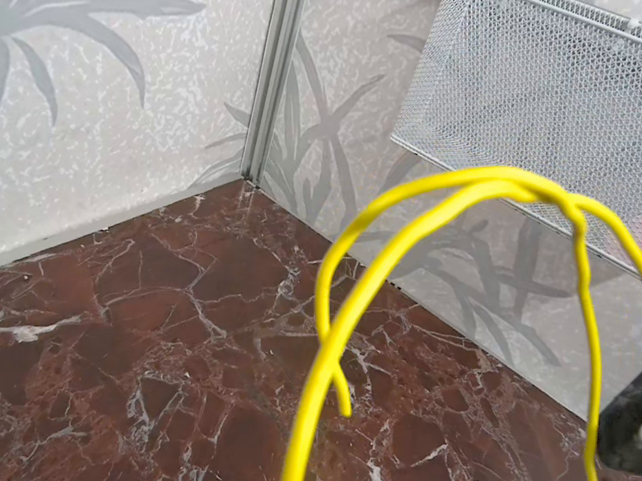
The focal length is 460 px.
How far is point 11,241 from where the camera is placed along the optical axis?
538 mm

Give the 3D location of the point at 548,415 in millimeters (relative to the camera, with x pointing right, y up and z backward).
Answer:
(277, -205, -594)

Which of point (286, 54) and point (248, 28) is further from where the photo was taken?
point (286, 54)

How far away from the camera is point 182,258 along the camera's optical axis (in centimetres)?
60.2

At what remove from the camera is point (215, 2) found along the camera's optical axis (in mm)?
641

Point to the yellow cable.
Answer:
[488, 179]

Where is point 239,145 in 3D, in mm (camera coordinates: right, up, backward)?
(-151, 156, -835)

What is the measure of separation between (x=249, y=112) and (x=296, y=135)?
0.293ft

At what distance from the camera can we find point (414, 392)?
551 mm

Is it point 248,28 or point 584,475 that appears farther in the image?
point 248,28

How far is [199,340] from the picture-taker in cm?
50.7

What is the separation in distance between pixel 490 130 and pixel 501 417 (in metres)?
0.334

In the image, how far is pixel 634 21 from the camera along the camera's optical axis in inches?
20.17

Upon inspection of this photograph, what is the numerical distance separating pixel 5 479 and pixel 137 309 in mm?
207

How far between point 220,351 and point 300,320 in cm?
11.9

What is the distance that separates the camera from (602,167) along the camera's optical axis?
587 mm

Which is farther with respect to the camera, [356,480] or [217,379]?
[217,379]

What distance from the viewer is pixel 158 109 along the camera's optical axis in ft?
2.121
